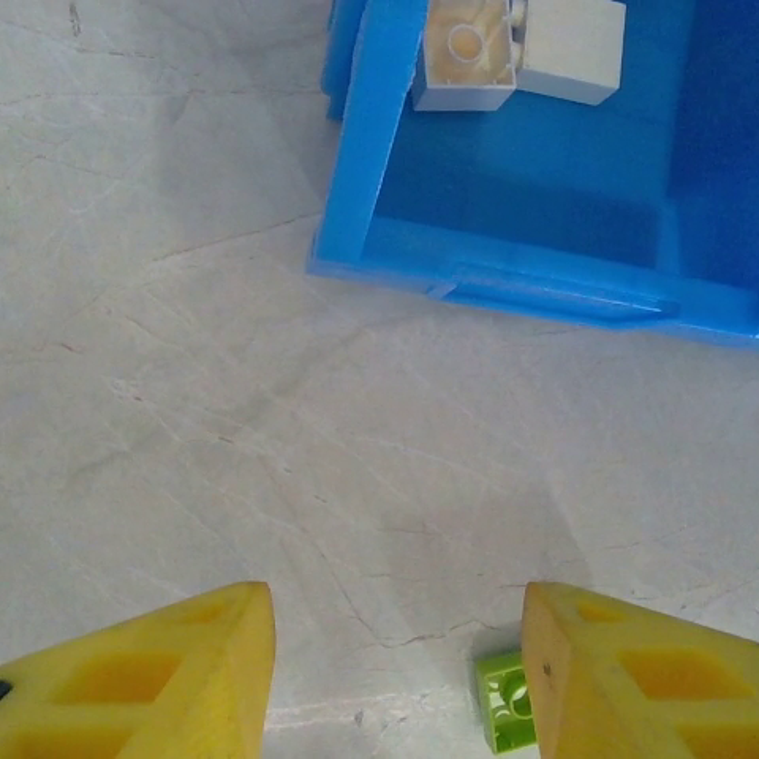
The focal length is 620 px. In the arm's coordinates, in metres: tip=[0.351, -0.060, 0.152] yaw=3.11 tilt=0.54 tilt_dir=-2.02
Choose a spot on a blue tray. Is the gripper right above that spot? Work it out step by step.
Blue tray: at (723, 204)
Going straight down, the gripper lands at: (306, 494)
Error right in the picture ~ 0.153 m
Error up in the picture ~ 0.106 m
Picture right, in the arm's axes = (cos(yaw), sin(yaw)) = (cos(3.11), sin(3.11)) = (-1.000, 0.032)
Picture up, in the arm's axes = (-sin(yaw), cos(yaw)) = (-0.032, -1.000)
Move = error right * picture right + error up * picture up = 0.153 * (-1.000, 0.032) + 0.106 * (-0.032, -1.000) = (-0.156, -0.101) m
New position = tip + move = (0.351, -0.060) + (-0.156, -0.101) = (0.195, -0.161) m
Length of the move = sqrt((-0.156)**2 + (-0.101)**2) = 0.186 m
Lined up (within 0.02 m)? 0.186 >= 0.02, so no
